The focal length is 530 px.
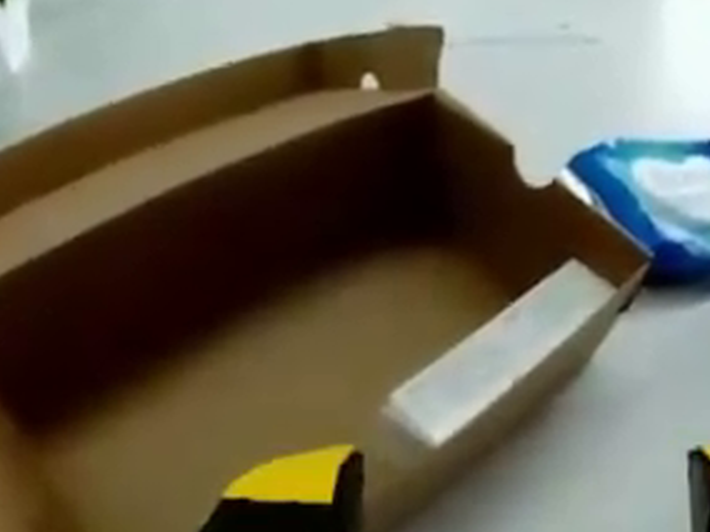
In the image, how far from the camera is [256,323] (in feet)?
0.943

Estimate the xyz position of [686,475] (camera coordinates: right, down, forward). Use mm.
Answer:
(163, 117, 223)

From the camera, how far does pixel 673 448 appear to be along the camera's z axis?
0.767 ft

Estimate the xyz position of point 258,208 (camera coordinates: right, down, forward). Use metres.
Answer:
(-0.049, -0.027, 0.262)

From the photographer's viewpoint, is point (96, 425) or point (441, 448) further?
point (96, 425)

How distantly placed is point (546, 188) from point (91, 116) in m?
0.297

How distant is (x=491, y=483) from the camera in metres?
0.233

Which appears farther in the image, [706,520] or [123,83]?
[123,83]

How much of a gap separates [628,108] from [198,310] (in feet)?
1.381

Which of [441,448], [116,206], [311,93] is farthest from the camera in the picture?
[311,93]

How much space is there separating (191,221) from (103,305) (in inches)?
2.43

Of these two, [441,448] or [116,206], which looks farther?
[116,206]

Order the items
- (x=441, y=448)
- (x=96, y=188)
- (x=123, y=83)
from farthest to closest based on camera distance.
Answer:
(x=123, y=83) → (x=96, y=188) → (x=441, y=448)

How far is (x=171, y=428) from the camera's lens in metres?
0.249

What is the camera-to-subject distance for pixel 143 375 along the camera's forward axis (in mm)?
265

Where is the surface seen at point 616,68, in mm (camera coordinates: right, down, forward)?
(276, -218, 498)

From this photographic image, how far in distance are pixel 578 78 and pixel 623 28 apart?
19.9 centimetres

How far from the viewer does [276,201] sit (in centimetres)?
26.6

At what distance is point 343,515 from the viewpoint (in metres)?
0.093

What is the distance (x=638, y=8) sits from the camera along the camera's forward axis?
25.03 inches

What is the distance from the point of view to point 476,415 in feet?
0.615

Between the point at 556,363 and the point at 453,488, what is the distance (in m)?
0.078

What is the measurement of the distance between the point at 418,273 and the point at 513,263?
57 millimetres
